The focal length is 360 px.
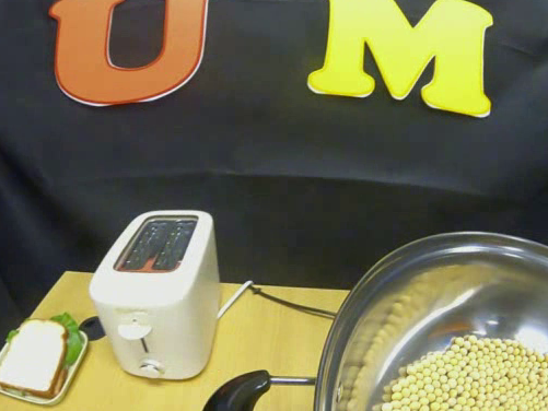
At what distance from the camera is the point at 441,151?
23.51 inches

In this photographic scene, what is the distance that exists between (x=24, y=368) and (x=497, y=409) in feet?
1.665

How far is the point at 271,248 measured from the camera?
0.673 meters

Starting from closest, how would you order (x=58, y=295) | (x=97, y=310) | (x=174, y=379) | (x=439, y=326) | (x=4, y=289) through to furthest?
(x=439, y=326) < (x=97, y=310) < (x=174, y=379) < (x=58, y=295) < (x=4, y=289)

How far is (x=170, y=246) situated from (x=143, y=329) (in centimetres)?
12.6

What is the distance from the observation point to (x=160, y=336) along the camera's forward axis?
34.0cm

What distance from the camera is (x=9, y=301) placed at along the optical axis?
1.970 feet

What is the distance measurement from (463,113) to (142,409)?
73.7cm

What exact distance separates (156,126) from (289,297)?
40.6cm

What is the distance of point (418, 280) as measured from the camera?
182mm

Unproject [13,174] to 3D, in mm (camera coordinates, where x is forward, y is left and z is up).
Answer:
(565, 519, 107)

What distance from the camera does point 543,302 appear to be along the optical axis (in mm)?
175

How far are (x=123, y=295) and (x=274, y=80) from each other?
1.459 feet

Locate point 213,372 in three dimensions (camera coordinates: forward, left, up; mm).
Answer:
(398, 81, -240)

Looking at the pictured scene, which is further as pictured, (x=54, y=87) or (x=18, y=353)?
(x=54, y=87)

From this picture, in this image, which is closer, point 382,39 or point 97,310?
point 97,310

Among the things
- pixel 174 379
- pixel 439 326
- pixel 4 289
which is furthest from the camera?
pixel 4 289

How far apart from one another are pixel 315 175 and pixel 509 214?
422 millimetres

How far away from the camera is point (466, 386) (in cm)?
15.7

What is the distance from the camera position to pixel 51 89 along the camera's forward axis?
0.525 meters

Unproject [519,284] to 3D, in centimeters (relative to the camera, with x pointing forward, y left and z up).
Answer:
(18.3, -16.0, -4.9)

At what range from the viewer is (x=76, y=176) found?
59.1 cm

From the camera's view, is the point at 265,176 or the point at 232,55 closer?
the point at 232,55
